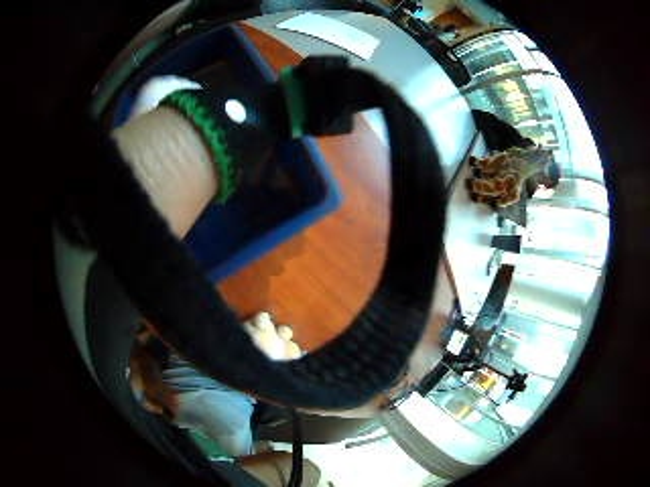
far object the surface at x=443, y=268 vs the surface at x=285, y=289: surface at x=443, y=268
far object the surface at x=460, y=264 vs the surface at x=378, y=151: surface at x=460, y=264
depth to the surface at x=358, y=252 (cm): 27.1
